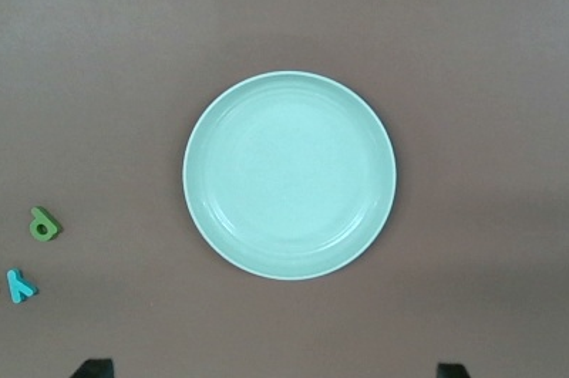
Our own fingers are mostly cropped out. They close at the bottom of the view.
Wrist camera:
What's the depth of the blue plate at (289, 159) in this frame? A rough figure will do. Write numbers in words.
Fifty-three centimetres.
